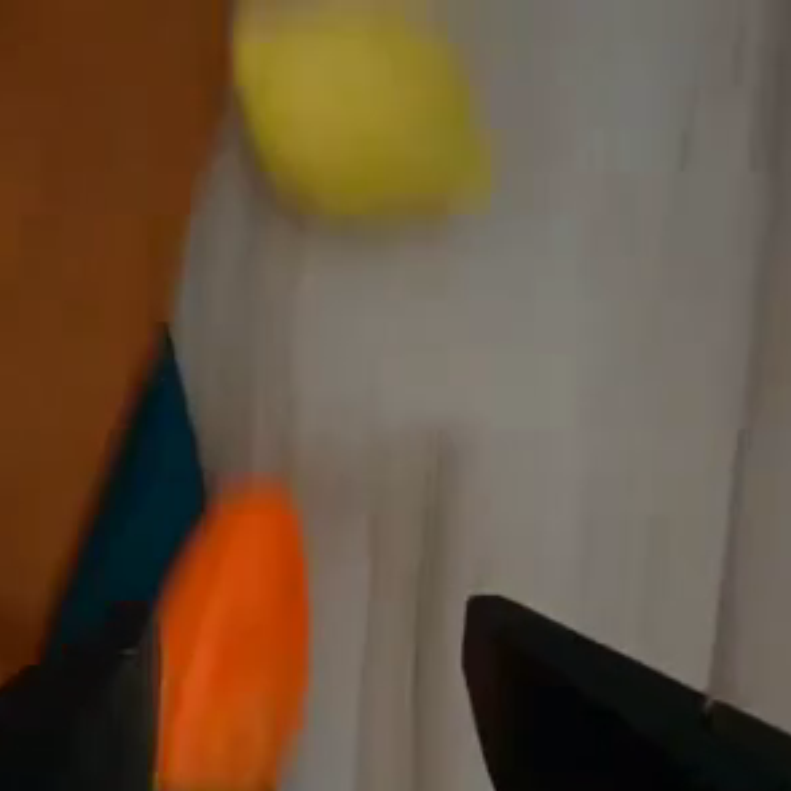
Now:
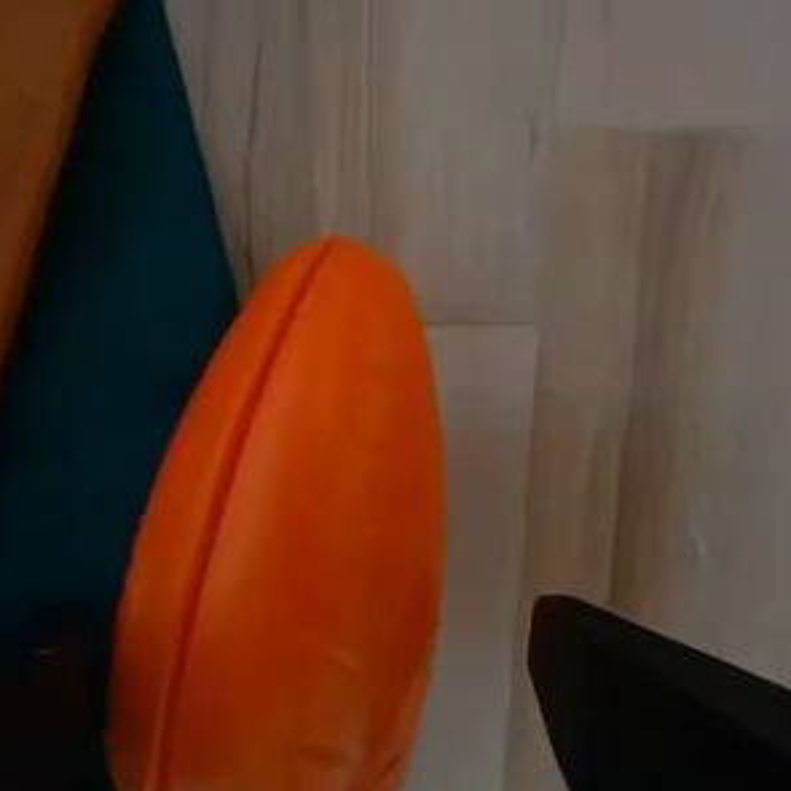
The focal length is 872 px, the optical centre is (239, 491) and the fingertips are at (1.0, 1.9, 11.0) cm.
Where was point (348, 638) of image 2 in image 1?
[260, 687]
